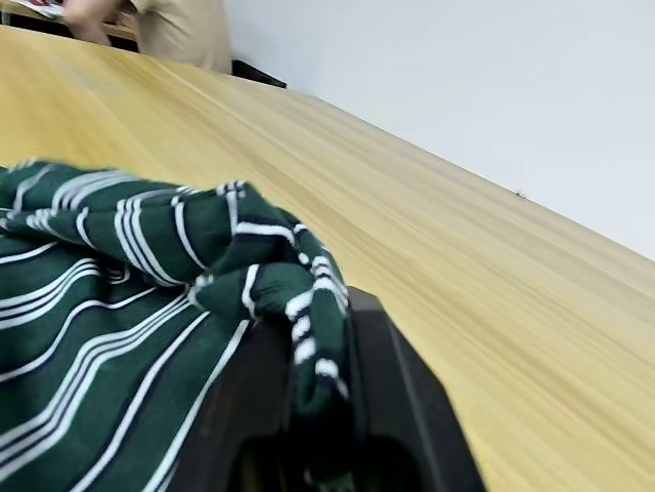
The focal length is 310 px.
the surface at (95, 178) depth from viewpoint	5.8 inches
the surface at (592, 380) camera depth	8.4 inches
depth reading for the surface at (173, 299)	5.3 inches
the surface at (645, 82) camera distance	16.8 inches
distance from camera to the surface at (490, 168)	23.3 inches
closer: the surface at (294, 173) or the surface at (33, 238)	the surface at (33, 238)
